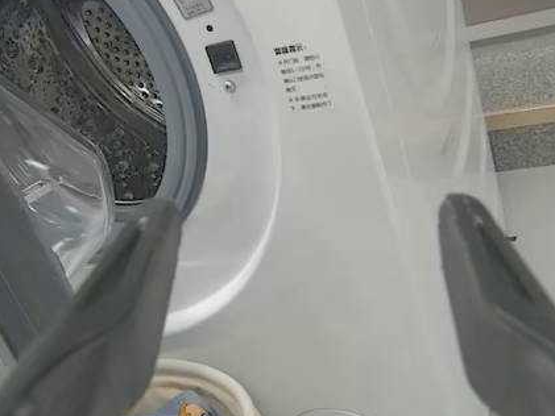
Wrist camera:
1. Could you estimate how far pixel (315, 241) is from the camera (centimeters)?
50.7cm or so.
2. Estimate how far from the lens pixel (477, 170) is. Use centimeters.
That's 75.9cm.
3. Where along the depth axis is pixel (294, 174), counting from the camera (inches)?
18.8in.
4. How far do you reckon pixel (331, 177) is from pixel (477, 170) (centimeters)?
I'd say 35.3cm.
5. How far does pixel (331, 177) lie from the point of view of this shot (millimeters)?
Somewhere near 467mm.
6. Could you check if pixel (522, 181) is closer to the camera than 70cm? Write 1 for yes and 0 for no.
0
